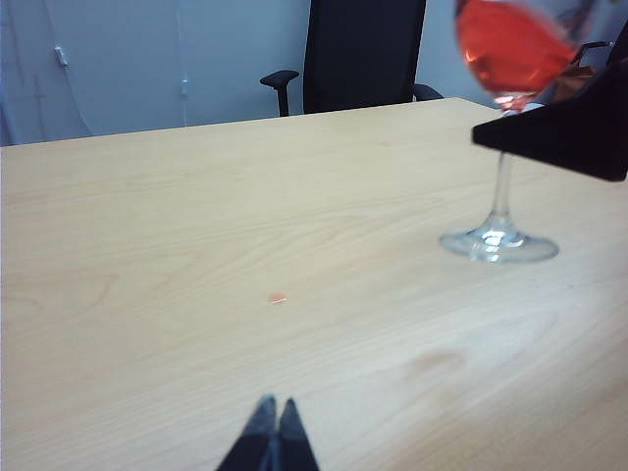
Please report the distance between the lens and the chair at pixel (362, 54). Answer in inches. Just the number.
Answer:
80.8
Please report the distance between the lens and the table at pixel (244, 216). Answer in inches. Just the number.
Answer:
19.0
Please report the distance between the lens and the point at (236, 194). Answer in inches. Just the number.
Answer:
20.8
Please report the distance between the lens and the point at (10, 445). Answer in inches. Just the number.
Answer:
9.4
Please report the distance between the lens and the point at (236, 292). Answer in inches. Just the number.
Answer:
14.3
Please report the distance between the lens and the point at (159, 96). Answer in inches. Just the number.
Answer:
76.0
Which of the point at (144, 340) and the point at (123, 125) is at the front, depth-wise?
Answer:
point at (144, 340)
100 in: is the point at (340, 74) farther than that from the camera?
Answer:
nope
